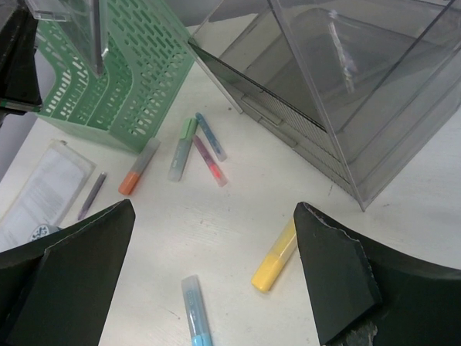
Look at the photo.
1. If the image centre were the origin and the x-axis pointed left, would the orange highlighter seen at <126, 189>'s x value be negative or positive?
Positive
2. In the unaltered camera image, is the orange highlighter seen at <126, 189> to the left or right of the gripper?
Left
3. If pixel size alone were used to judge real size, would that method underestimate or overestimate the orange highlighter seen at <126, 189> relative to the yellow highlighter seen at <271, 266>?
Underestimate
